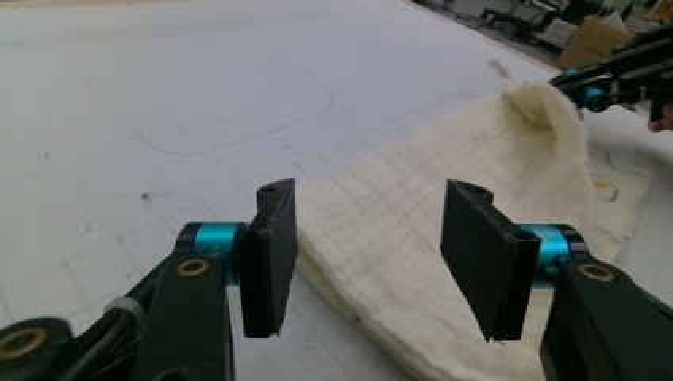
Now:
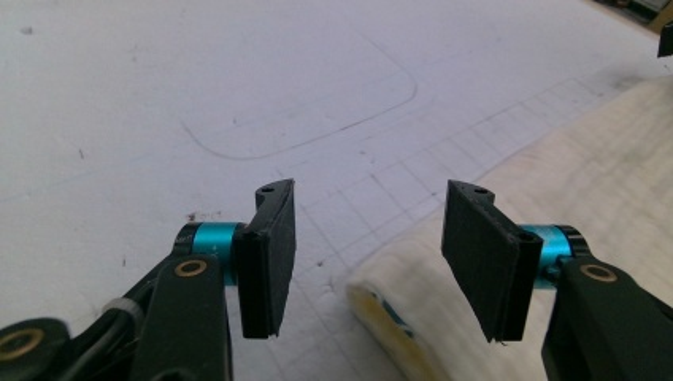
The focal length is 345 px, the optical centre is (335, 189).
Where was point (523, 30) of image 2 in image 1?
[425, 57]
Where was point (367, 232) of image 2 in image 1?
hidden
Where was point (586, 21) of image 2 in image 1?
[479, 50]
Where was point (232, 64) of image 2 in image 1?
[177, 87]
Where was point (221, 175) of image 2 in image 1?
[168, 166]
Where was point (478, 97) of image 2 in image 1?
[384, 106]
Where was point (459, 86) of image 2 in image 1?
[369, 98]
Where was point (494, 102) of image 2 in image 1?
[397, 109]
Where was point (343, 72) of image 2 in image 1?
[272, 91]
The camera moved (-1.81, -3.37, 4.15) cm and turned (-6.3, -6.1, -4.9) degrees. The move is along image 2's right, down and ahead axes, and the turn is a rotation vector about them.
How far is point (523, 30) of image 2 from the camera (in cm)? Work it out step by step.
In image 1: (425, 57)
Lens distortion: small
Without the rotation = (425, 57) rotated by (6.3, 6.1, 4.9) degrees = (485, 16)
Parallax in x = 485 - 523 = -38 px
Pixels from centre = 485 - 335 = 150 px
Depth = (focal length * move right - pixels from centre * move ahead) / parallax = (345 * (-1.81) - 150 * 4.15) / (-38) = (-624.45 - 622.5) / (-38) = -1246.95 / (-38) = 32.8 cm
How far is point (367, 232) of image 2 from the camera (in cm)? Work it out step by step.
In image 1: hidden, so can't triangulate
Estimated depth ~ 14.5 cm
